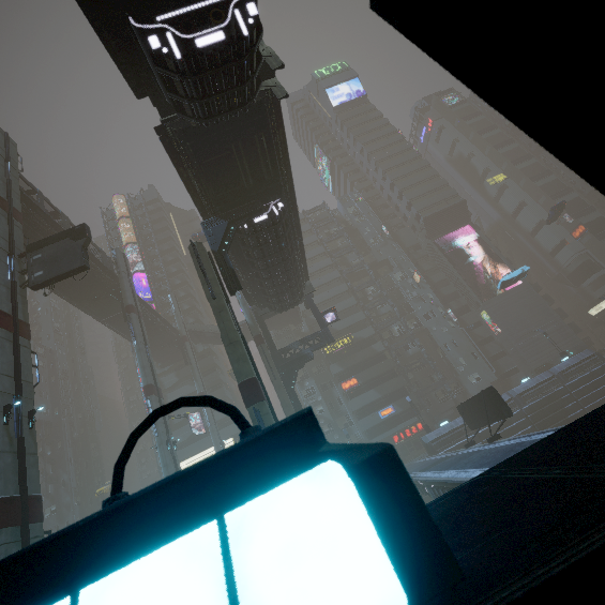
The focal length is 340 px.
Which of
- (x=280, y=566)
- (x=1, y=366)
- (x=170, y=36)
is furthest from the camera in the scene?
(x=1, y=366)

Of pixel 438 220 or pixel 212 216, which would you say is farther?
pixel 438 220

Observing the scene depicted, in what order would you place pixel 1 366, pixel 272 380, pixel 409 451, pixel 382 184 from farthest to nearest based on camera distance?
1. pixel 382 184
2. pixel 409 451
3. pixel 272 380
4. pixel 1 366

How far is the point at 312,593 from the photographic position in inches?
21.6

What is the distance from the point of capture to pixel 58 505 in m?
52.3

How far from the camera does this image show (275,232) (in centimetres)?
2130

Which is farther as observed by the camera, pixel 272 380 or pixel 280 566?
pixel 272 380

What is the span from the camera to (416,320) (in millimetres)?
58135

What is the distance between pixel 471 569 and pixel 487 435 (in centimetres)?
4445

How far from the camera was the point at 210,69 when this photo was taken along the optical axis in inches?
411

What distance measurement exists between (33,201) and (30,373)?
1722cm

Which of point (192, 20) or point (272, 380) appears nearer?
point (192, 20)

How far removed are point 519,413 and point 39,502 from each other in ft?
141

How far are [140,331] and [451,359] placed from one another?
45047mm

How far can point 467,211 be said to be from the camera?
63.5m

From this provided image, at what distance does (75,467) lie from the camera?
185ft

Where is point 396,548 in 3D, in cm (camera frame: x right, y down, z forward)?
(17, 44, 61)

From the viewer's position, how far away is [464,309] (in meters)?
60.1

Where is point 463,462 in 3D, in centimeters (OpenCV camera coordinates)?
(931, 924, 1985)

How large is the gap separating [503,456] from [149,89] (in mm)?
21016

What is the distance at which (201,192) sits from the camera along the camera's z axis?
18.3 m

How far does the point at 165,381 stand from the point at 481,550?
6156 cm

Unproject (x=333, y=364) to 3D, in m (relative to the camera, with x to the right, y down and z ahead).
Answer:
(4.79, 9.56, 52.97)
